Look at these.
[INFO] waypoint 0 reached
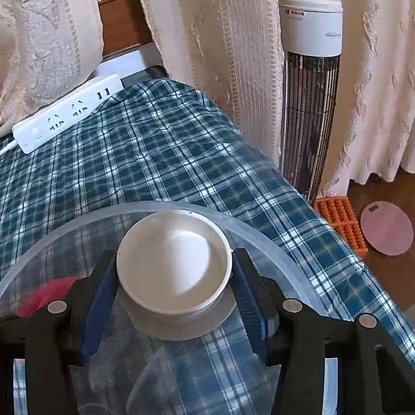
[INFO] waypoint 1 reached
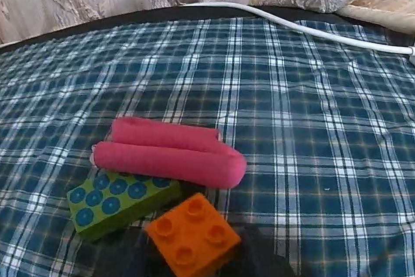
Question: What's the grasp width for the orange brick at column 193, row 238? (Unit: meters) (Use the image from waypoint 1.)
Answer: 0.032 m

